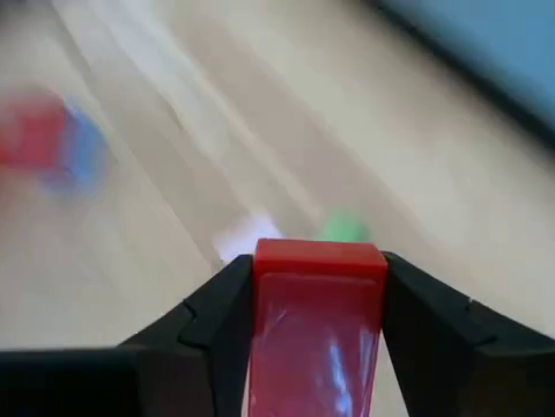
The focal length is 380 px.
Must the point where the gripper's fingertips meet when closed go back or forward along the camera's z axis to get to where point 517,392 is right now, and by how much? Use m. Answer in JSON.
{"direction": "back", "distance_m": 0.060}

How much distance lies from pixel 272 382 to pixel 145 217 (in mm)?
246

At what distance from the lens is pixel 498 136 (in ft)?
0.925

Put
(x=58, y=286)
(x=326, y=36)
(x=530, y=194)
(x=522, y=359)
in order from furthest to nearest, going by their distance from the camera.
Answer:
(x=326, y=36)
(x=58, y=286)
(x=530, y=194)
(x=522, y=359)

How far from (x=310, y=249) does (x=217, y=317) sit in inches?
1.54

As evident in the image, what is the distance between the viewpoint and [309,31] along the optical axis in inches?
13.54

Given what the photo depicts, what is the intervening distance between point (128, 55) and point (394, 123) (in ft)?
0.880

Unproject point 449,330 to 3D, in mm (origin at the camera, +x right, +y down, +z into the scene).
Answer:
(30, 21, 65)

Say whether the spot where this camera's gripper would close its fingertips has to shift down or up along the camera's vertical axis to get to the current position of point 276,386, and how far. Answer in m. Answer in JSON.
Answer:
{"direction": "down", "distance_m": 0.029}

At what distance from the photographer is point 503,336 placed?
6.0 cm

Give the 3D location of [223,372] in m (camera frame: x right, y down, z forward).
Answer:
(-0.010, 0.030, 0.070)

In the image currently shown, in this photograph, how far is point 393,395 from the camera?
0.242 m

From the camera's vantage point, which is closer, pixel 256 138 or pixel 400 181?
pixel 400 181

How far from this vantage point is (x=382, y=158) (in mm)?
294

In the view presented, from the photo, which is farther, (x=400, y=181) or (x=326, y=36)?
(x=326, y=36)

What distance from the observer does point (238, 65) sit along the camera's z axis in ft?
1.138

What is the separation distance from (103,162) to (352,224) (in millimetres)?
230

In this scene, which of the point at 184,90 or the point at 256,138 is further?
the point at 184,90

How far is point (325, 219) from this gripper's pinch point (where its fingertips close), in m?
0.180

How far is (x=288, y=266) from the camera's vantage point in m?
0.094

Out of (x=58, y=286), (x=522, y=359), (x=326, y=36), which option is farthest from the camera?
(x=326, y=36)

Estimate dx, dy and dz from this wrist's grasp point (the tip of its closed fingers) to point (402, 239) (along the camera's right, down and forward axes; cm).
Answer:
(7.9, 0.4, 16.3)

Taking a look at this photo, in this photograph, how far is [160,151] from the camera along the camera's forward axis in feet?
1.093

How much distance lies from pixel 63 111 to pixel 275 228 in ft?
0.649

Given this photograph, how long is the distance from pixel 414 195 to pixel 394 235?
0.035 m

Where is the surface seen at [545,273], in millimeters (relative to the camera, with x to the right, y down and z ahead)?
(180, 44, 248)

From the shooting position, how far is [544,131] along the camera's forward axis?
266mm
